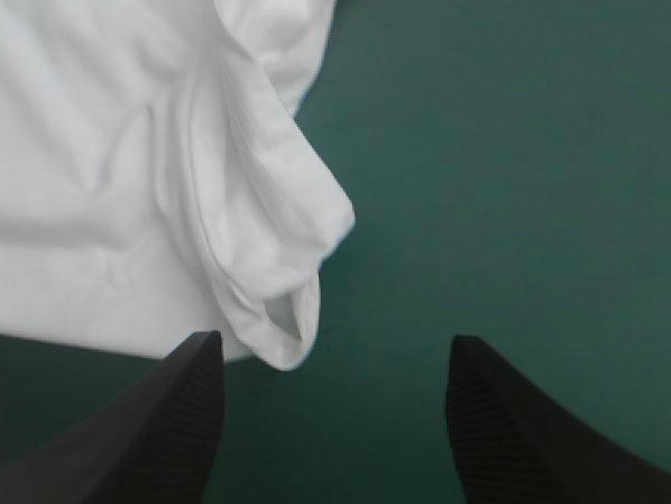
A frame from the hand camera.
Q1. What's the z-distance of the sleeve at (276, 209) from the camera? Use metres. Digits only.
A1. 0.265

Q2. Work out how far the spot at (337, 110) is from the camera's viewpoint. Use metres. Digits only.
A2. 0.265

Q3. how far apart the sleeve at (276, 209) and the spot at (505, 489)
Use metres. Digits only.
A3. 0.192

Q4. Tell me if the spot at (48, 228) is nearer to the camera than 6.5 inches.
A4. no

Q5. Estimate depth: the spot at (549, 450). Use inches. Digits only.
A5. 3.1

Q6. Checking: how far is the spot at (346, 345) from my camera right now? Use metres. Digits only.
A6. 0.281

